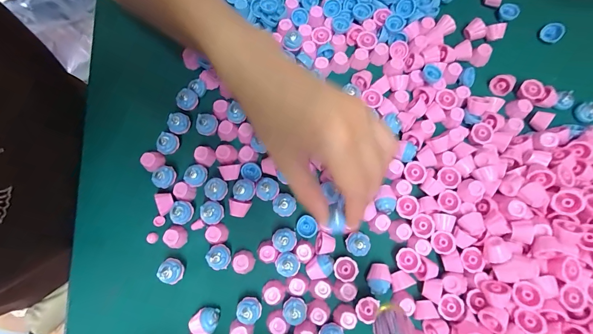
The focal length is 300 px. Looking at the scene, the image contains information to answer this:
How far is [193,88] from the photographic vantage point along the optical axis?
11.81 inches

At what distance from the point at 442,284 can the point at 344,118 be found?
180 mm

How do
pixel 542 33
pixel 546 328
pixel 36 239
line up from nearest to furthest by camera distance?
pixel 546 328, pixel 36 239, pixel 542 33

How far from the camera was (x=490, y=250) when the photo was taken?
24.9 centimetres

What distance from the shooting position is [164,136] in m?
0.28

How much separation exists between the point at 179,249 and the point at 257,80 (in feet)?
0.60

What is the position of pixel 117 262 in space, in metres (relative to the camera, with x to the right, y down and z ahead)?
(-0.170, 0.090, 0.284)

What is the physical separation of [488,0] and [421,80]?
127mm

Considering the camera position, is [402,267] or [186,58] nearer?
[402,267]

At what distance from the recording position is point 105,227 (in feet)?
0.96

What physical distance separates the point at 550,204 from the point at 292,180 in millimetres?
225

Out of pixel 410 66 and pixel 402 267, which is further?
pixel 410 66

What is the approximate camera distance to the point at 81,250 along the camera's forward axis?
0.933 ft

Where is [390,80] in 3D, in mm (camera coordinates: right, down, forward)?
(92, -85, 295)

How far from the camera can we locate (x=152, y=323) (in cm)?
26.6

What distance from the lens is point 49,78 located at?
274 mm

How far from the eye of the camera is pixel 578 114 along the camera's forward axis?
295 millimetres

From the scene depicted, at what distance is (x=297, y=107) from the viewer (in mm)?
176

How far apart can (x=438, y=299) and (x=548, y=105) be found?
8.57 inches

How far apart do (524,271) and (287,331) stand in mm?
197

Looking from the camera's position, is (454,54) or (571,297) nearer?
(571,297)

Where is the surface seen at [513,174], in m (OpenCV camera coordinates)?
(0.196, 0.006, 0.270)

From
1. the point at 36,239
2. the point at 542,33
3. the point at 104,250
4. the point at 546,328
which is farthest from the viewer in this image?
the point at 542,33
